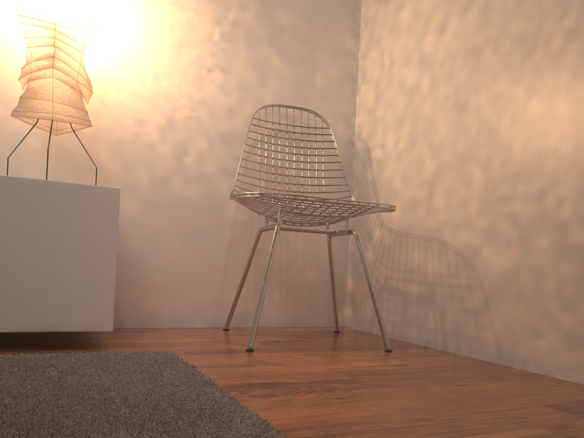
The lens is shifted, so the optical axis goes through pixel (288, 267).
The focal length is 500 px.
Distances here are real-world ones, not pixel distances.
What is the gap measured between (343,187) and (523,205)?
91 centimetres

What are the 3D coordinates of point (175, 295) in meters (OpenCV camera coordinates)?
(-0.42, 0.10, 1.90)

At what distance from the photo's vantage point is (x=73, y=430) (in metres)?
0.66

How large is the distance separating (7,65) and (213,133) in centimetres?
71

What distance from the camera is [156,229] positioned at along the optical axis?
6.11 ft

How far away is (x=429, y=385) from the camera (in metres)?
1.14

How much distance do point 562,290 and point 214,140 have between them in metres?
1.31

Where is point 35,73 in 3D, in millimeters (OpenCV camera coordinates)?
(-729, -561, 1452)

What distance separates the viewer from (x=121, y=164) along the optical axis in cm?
180

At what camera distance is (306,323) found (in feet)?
7.05

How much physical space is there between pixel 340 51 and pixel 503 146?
39.0 inches

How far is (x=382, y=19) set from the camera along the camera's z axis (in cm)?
208

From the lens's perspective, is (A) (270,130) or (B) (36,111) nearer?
(B) (36,111)

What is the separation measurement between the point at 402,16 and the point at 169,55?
911 mm

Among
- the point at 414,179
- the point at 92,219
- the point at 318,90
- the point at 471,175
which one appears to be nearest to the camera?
the point at 92,219

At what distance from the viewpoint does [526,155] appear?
4.68ft

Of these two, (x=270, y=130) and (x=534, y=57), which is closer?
(x=534, y=57)

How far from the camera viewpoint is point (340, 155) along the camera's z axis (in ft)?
7.22

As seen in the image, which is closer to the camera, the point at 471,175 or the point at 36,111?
the point at 36,111

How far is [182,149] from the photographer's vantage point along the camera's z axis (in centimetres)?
189

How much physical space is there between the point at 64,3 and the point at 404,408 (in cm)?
145

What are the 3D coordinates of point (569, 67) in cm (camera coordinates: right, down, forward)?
(74, -53, 132)

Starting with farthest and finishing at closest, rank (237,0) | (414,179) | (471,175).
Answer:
(237,0) > (414,179) > (471,175)
